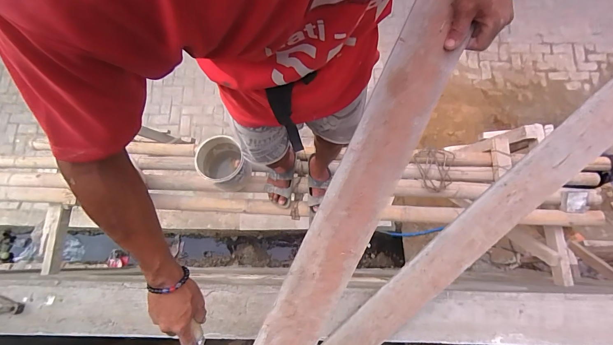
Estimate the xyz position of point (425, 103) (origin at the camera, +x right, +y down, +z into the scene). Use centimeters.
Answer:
(17.7, -10.4, 48.5)

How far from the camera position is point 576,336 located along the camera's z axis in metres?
0.752

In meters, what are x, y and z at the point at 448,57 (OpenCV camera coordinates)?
(0.209, -0.169, 0.478)

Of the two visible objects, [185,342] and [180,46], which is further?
[185,342]

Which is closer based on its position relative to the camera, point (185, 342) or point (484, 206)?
point (185, 342)

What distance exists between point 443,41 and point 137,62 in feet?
1.346

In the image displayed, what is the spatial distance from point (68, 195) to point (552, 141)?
5.237 feet

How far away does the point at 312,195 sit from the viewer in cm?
129.7

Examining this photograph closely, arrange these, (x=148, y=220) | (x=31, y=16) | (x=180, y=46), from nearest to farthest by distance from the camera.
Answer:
(x=31, y=16), (x=180, y=46), (x=148, y=220)

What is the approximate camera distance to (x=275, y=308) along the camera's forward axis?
523 millimetres

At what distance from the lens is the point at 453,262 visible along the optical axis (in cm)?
70.6

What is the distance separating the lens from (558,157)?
0.628 metres

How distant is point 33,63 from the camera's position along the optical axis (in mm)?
242

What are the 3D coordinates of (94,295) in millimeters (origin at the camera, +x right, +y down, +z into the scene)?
(-524, 305, 804)

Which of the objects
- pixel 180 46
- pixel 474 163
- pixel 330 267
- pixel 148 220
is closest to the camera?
pixel 180 46

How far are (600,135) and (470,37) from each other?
37.1 centimetres

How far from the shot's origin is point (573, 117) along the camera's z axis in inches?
24.05

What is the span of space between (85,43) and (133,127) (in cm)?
17.6

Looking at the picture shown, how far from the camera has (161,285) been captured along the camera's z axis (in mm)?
517

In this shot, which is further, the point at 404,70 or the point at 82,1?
the point at 404,70

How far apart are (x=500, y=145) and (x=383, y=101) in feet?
3.446

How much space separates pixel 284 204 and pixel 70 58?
109.8 centimetres

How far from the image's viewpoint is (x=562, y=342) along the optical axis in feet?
2.461
